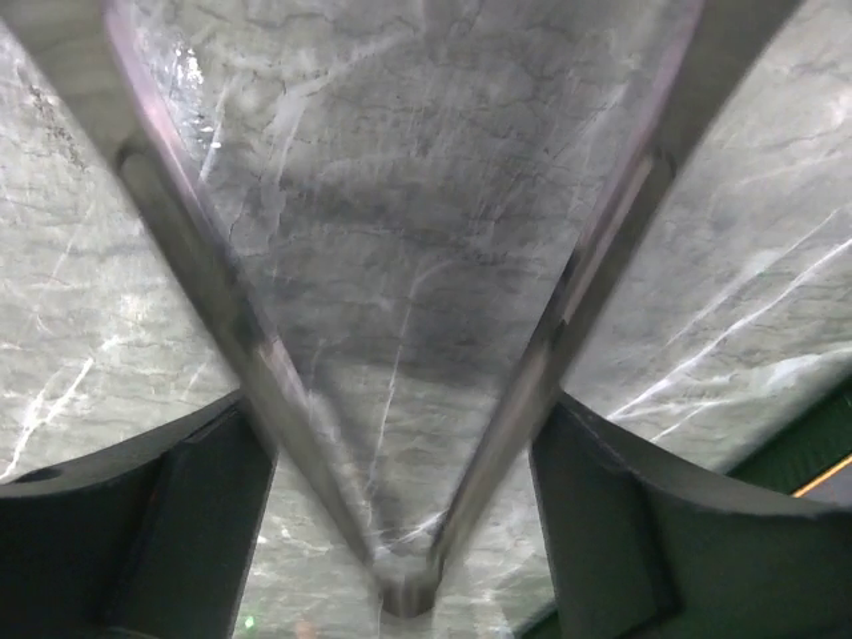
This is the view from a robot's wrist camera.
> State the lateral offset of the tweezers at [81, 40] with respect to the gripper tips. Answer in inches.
2.2 in left
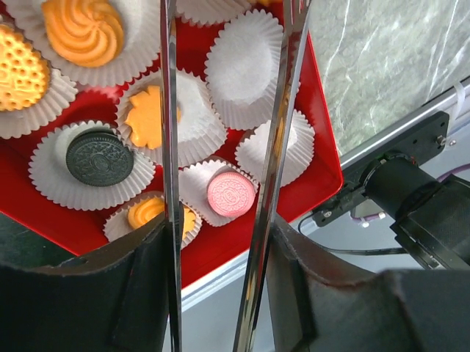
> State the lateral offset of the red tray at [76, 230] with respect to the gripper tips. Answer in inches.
4.2 in left
